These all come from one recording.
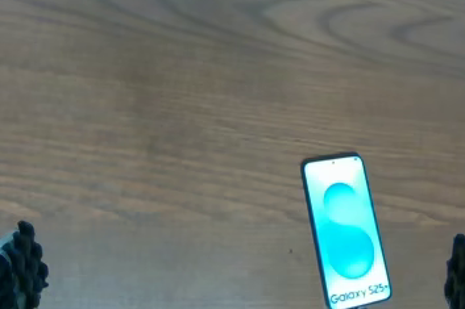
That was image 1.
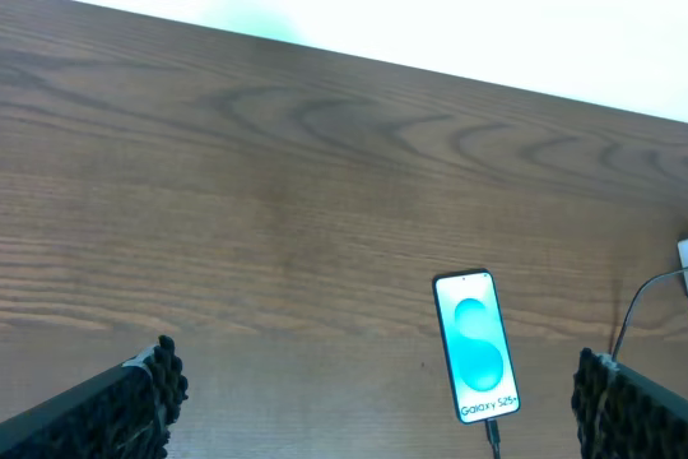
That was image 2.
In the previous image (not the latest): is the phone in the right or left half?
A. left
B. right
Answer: B
